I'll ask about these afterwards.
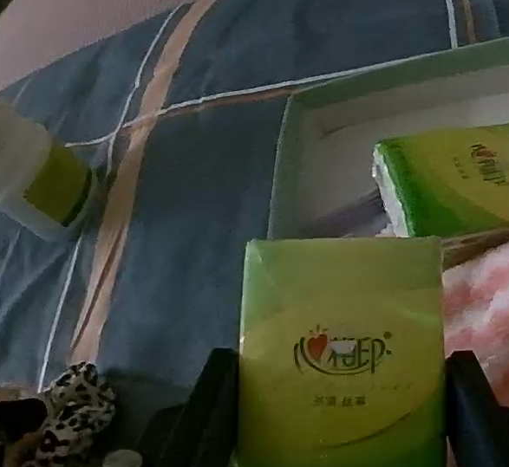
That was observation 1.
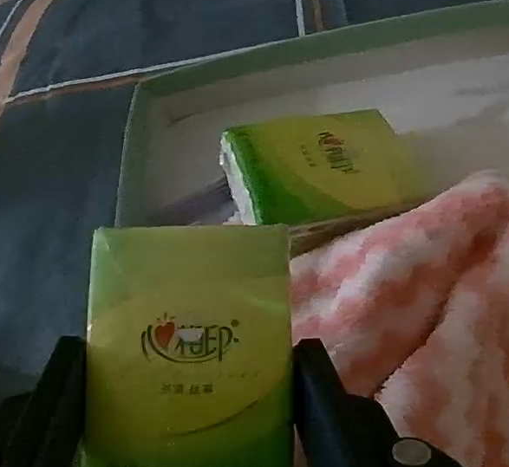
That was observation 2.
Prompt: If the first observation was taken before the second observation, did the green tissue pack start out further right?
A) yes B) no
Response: A

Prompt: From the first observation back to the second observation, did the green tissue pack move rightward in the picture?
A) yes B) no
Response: B

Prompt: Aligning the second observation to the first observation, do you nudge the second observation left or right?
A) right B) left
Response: A

